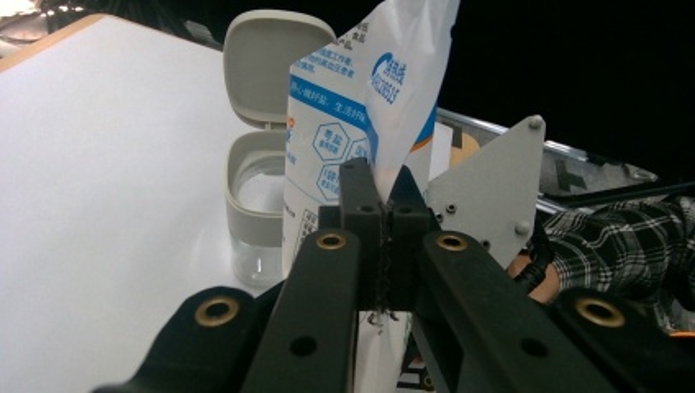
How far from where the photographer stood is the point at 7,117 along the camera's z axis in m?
0.350

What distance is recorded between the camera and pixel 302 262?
7.1cm

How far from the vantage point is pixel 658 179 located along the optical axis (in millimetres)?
1457

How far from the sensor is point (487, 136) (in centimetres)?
150.0

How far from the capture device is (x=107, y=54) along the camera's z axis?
1.444ft

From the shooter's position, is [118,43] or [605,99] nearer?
[118,43]

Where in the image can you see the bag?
[386, 82]

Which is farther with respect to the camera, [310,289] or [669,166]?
[669,166]

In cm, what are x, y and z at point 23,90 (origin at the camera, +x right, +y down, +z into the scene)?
(-34.4, -11.3, 37.5)

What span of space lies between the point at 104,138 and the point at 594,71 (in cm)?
142.6

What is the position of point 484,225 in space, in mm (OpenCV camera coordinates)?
(60, 12, 155)

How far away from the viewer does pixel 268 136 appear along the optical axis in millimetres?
258

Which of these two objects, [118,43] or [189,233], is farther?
[118,43]

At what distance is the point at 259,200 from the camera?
1.134 feet

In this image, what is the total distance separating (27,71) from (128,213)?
0.243m

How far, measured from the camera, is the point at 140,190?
32.6 centimetres

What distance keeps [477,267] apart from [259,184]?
31.4cm

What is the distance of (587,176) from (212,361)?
5.828 ft
